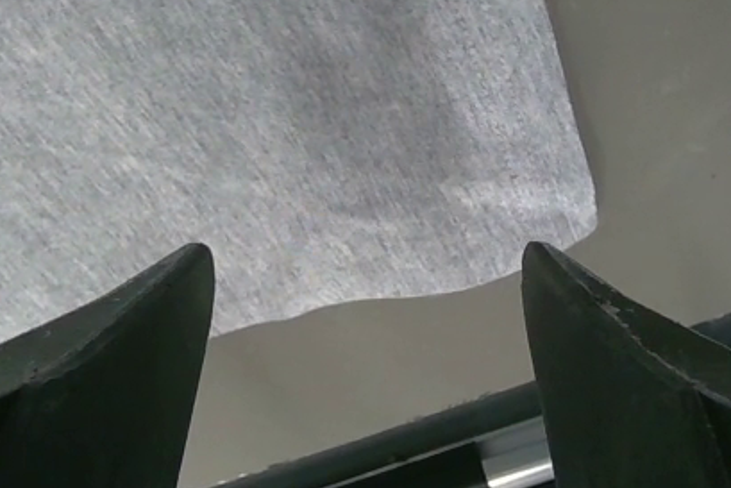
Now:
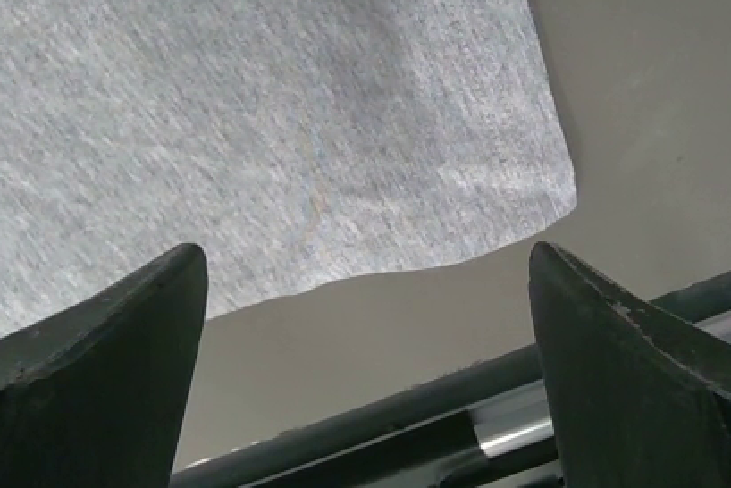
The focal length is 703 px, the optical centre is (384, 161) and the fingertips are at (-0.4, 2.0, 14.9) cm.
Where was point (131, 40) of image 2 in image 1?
[94, 38]
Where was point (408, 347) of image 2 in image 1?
[408, 378]
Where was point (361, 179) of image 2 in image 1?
[353, 196]
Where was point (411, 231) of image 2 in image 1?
[410, 254]
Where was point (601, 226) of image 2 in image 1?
[626, 250]
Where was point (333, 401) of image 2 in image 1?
[328, 432]
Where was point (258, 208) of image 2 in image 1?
[240, 225]
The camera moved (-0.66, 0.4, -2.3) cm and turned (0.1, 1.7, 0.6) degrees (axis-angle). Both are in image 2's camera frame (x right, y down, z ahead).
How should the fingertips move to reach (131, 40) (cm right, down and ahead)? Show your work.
In image 1: (94, 38)
Lens distortion: small
Without the rotation = (94, 38) rotated by (-0.1, -1.7, -0.6) degrees = (68, 41)
Shift in x = 68 - 131 = -63 px
Pixels from centre = 68 - 384 = -316 px
Depth = (focal length · move right - pixels from centre · move ahead) / shift = (703 · (-0.66) - (-316) · (-2.3)) / (-63) = (-463.98 - 726.8) / (-63) = -1190.78 / (-63) = 18.9 cm
Right of the camera = (x - centre x) · depth / focal length = (131 - 384) · 18.9 / 703 = -6.8 cm
Down from the camera = (y - centre y) · depth / focal length = (40 - 161) · 18.9 / 703 = -3.3 cm
From the fingertips = (right, down, depth) - fingertips = (-6.8, -3.3, 18.9) - (-0.4, 2.0, 14.9) = (-6.4, -5.3, 4.0) cm
Between the fingers? no
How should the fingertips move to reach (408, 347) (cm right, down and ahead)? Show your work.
In image 1: (408, 378)
Lens distortion: small
Without the rotation = (408, 378) rotated by (-0.1, -1.7, -0.6) degrees = (389, 379)
Shift in y = 379 - 347 = 32 px
Pixels from centre = 379 - 161 = 218 px
Depth = (focal length · move down - pixels from centre · move ahead) / shift = (703 · 0.4 - 218 · (-2.3)) / 32 = (281.2 - (-501.4)) / 32 = 782.6 / 32 = 24.5 cm
Right of the camera = (x - centre x) · depth / focal length = (408 - 384) · 24.5 / 703 = 0.8 cm
Down from the camera = (y - centre y) · depth / focal length = (347 - 161) · 24.5 / 703 = 6.5 cm
From the fingertips = (right, down, depth) - fingertips = (0.8, 6.5, 24.5) - (-0.4, 2.0, 14.9) = (1.2, 4.5, 9.6) cm
Between the fingers? no
